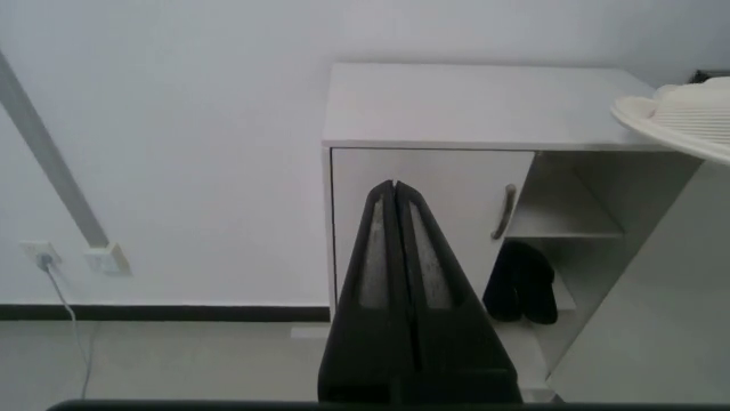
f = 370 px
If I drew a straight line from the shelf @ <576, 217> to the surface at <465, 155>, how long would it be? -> Just about 34.3 cm.
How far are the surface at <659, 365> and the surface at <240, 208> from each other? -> It's about 80.7 cm.
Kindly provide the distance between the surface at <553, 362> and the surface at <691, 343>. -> roughly 31.4 cm
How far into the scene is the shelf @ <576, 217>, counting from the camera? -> That's 63.5 cm.
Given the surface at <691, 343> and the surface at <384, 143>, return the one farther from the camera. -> That would be the surface at <691, 343>.
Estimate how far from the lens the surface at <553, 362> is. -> Its depth is about 81.0 cm.
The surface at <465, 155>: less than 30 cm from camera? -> nope
